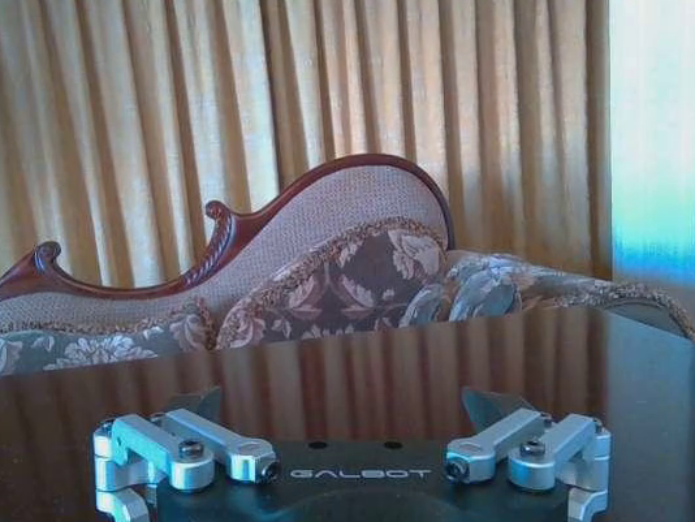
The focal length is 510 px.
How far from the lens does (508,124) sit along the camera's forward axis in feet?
7.92

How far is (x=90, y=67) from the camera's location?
2.05 metres

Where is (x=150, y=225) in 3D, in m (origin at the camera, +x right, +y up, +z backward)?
(-0.846, 0.151, -2.148)

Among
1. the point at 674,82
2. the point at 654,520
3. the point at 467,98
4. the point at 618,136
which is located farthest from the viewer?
the point at 467,98

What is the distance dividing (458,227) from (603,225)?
2.257 feet

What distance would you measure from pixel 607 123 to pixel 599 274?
707 mm

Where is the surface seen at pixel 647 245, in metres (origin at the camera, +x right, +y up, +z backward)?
(1.090, 0.055, -1.911)

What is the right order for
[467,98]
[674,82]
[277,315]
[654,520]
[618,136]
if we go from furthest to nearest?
1. [467,98]
2. [618,136]
3. [674,82]
4. [277,315]
5. [654,520]

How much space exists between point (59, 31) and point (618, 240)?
238.1 cm

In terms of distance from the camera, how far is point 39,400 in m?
0.44

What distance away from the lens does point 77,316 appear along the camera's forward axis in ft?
5.03

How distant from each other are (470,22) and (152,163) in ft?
5.02

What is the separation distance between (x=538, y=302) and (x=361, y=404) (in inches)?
31.02

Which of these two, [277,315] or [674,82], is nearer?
[277,315]

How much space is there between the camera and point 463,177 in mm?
2412

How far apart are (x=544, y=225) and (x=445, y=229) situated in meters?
0.94

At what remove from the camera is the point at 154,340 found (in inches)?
57.16

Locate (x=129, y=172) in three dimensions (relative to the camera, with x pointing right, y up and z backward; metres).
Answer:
(-0.921, 0.375, -2.115)

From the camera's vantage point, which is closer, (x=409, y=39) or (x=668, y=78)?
(x=668, y=78)

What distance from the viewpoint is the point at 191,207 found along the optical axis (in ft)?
7.17

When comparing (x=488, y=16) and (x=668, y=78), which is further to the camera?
(x=488, y=16)

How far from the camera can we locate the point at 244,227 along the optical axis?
5.700ft

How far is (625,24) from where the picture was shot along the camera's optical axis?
75.84 inches
